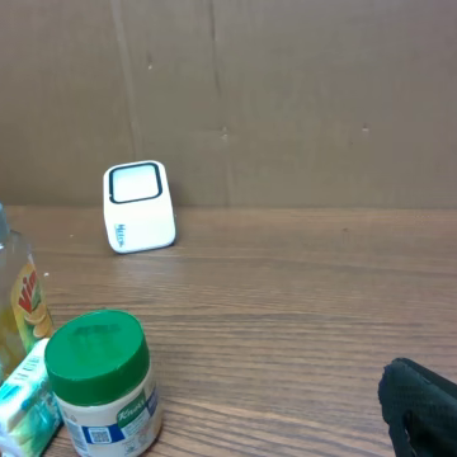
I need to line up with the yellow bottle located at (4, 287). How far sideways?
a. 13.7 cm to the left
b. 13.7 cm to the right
a. 13.7 cm to the left
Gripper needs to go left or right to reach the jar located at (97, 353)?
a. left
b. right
a. left
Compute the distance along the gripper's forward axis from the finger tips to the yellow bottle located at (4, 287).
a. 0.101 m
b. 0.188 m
b. 0.188 m
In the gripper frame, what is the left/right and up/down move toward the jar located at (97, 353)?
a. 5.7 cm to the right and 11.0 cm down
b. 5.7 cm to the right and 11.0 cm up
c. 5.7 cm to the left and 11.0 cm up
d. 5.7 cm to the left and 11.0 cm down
d. 5.7 cm to the left and 11.0 cm down
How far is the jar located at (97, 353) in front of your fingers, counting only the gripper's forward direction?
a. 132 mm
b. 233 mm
a. 132 mm
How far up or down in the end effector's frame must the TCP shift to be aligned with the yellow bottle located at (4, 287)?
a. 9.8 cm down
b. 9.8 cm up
a. 9.8 cm down
